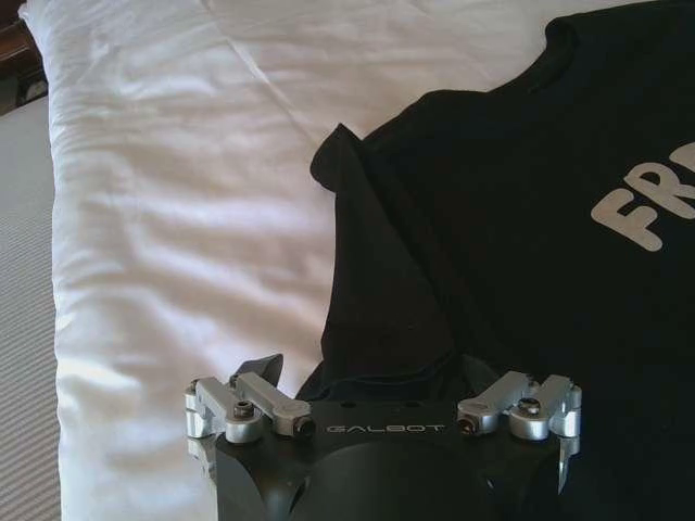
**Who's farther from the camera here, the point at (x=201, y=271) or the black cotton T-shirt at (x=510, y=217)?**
Probably the point at (x=201, y=271).

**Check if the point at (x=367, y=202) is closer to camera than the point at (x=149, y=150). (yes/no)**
Yes

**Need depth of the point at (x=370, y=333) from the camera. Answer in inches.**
Close to 10.3 inches.

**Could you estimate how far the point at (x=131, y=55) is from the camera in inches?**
26.5 inches from the camera.

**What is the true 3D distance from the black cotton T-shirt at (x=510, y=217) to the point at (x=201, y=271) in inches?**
~9.8 inches

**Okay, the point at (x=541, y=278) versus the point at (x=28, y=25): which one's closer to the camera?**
The point at (x=541, y=278) is closest.

